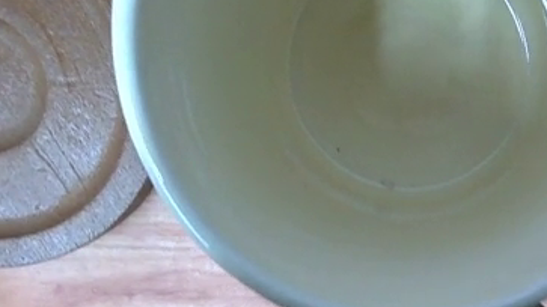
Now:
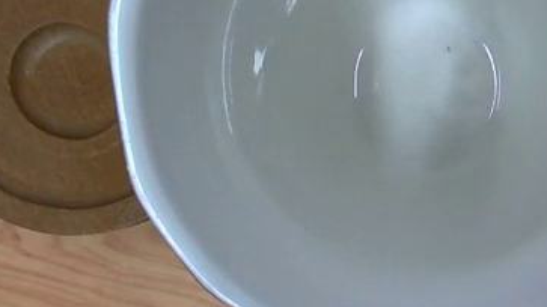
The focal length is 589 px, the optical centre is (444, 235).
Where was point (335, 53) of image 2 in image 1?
out of view
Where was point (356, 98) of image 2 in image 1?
out of view
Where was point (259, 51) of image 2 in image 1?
out of view
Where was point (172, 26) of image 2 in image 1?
out of view
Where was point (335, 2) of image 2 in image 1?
out of view
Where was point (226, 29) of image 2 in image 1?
out of view
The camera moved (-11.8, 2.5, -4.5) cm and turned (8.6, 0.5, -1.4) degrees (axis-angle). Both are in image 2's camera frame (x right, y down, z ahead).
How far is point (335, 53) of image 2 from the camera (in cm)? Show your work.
In image 1: out of view, so can't triangulate
Depth by eye: about 11.3 cm
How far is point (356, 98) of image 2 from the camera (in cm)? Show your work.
In image 1: out of view, so can't triangulate
Depth by eye: about 11.7 cm
